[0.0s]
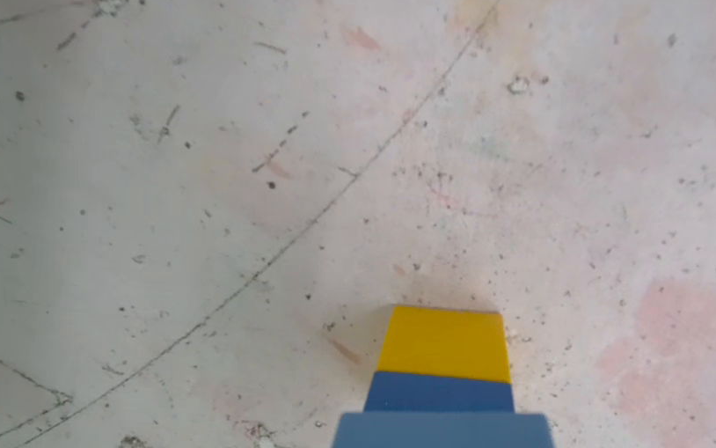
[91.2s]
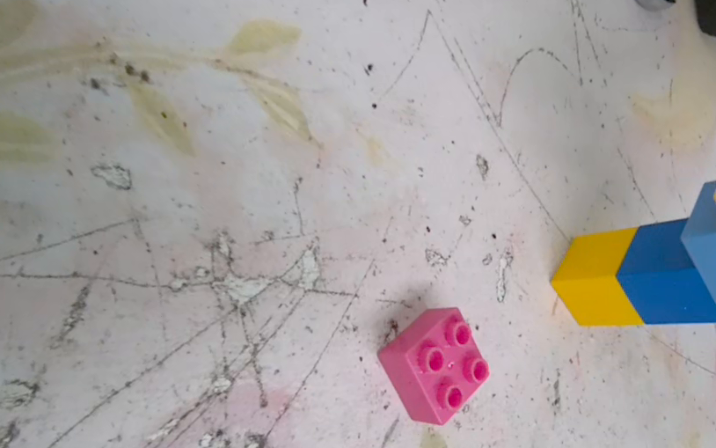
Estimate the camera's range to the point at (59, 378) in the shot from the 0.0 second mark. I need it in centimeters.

19.2 centimeters

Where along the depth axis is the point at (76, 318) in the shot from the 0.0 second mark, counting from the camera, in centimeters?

18.6 centimeters

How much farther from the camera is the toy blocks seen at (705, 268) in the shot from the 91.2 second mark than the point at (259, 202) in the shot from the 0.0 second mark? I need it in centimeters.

5.0 centimeters

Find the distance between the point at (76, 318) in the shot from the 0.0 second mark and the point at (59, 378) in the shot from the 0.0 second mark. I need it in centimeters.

2.1 centimeters

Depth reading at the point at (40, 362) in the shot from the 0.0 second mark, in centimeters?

19.2 centimeters

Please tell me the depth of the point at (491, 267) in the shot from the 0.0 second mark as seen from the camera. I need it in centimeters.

16.3 centimeters

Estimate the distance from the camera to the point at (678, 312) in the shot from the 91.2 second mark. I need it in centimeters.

24.4 centimeters

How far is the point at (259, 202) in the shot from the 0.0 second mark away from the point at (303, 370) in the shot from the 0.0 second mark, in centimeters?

4.9 centimeters

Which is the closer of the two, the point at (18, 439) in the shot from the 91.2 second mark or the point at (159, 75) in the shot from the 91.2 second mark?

The point at (18, 439) in the shot from the 91.2 second mark

